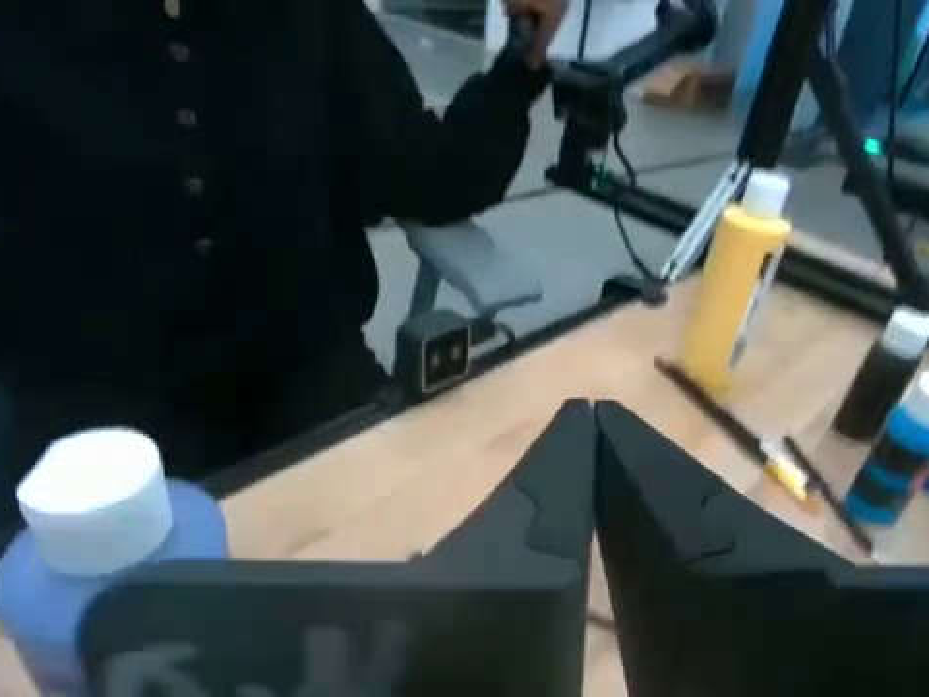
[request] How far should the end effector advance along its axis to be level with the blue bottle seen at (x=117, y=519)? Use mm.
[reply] Estimated 20 mm.
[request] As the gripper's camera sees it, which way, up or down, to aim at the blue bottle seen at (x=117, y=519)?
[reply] I'd say down.
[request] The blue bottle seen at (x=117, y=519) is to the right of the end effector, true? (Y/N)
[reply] N
